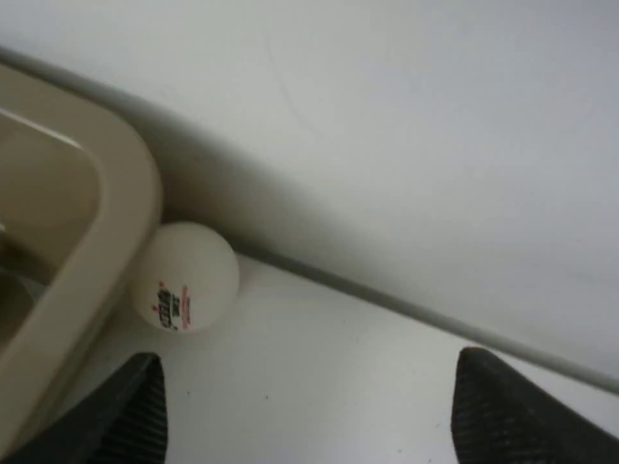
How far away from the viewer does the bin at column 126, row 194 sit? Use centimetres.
14.8 centimetres or so.
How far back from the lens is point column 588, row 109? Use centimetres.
Roughly 11.5 centimetres from the viewpoint.
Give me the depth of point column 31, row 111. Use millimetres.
About 155 millimetres from the camera.
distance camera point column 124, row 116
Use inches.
It's 7.3 inches away.
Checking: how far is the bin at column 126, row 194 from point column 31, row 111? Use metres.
Around 0.036 metres.
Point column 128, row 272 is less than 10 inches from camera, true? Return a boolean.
True
